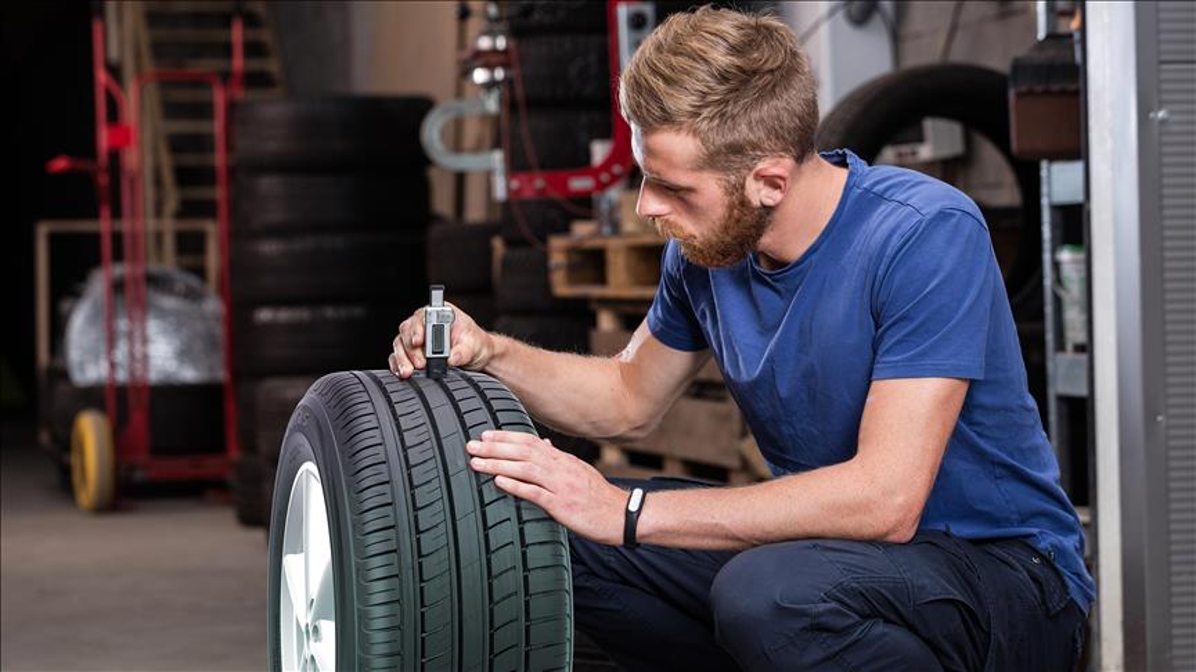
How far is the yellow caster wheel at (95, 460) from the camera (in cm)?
632.4
